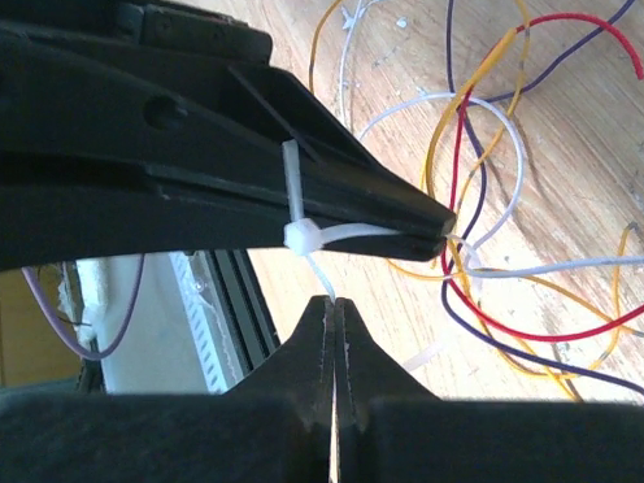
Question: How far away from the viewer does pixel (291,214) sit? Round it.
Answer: 0.13 m.

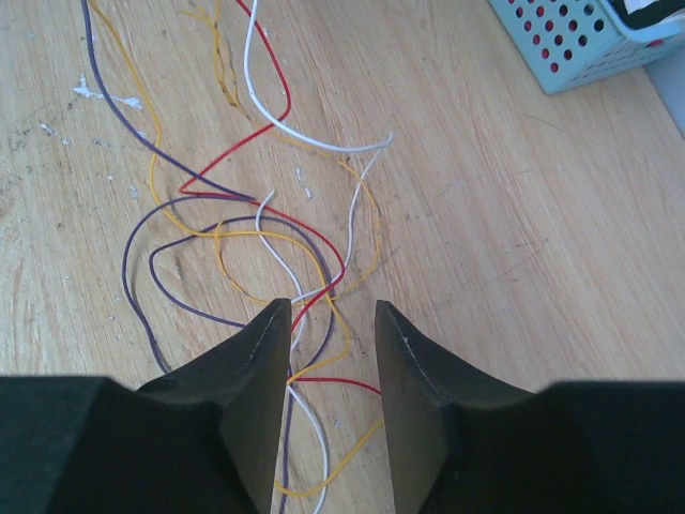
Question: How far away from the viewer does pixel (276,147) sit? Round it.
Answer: 0.29 m.

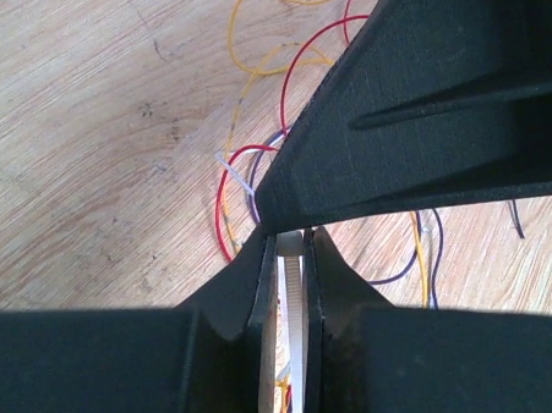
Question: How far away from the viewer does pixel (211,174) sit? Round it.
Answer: 0.25 m.

